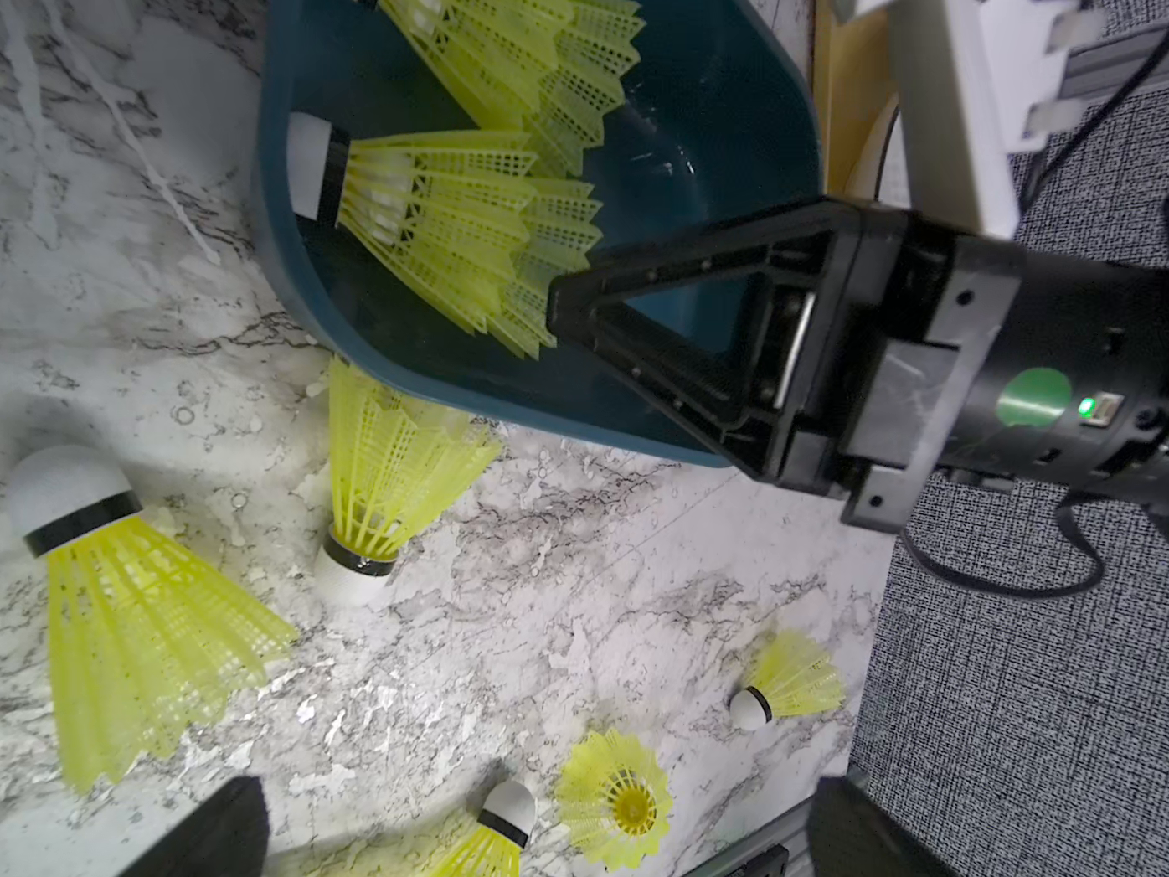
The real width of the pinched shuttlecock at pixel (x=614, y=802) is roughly 66 millimeters.
